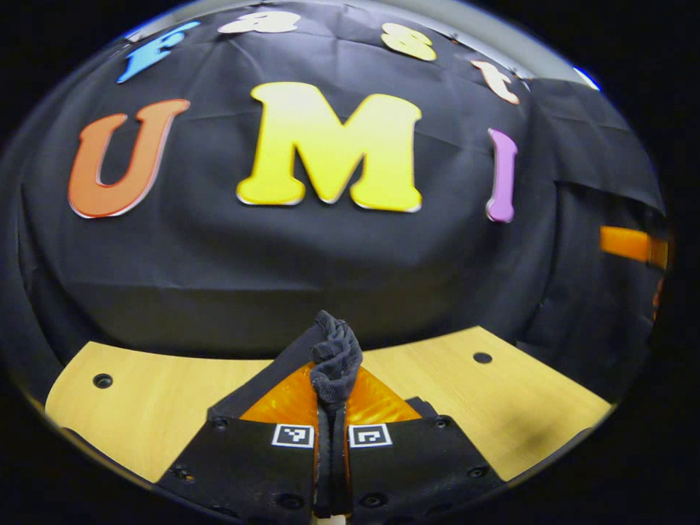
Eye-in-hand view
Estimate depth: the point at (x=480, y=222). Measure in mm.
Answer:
508 mm
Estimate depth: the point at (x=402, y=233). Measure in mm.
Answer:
453 mm
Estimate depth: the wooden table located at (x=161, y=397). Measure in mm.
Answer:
232 mm
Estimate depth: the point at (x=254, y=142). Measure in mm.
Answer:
337 mm
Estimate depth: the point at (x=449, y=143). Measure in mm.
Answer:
446 mm
